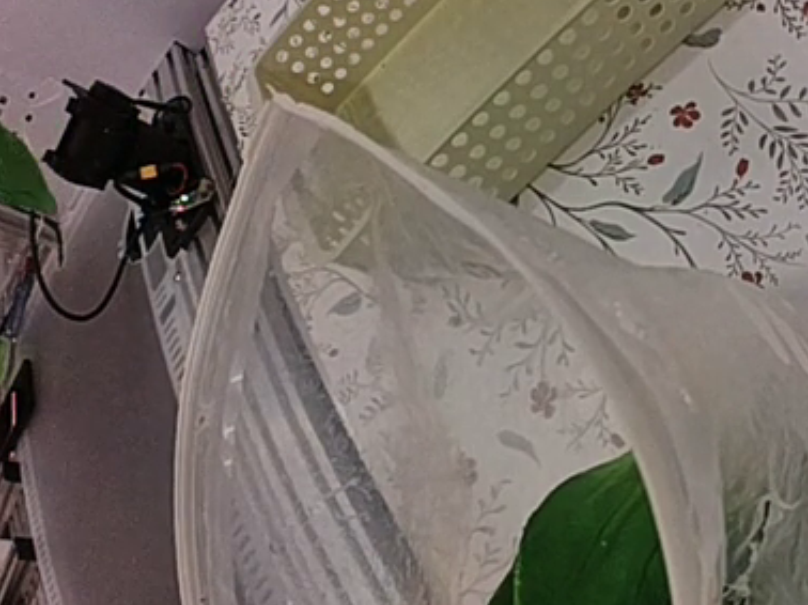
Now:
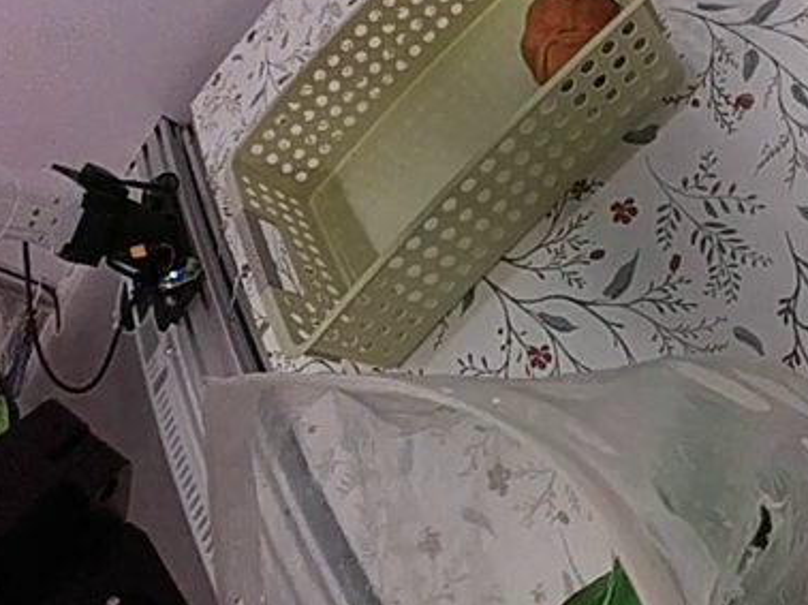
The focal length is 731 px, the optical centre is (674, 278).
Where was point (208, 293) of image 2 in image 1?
[221, 216]
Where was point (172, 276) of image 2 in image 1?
[183, 199]
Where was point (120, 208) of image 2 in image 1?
[131, 127]
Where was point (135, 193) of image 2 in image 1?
[146, 114]
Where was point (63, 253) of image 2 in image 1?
[63, 167]
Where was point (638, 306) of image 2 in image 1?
[701, 213]
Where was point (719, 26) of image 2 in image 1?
out of view
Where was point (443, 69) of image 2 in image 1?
out of view
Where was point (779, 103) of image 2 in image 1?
out of view
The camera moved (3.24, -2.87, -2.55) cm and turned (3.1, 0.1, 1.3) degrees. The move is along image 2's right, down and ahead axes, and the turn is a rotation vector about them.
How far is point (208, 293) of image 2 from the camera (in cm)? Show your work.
Match in image 1: (221, 216)
Lens distortion: too large to triangulate
Estimated depth: about 56.4 cm
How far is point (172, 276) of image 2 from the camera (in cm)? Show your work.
Match in image 1: (183, 199)
Lens distortion: too large to triangulate
Estimated depth: about 57.1 cm
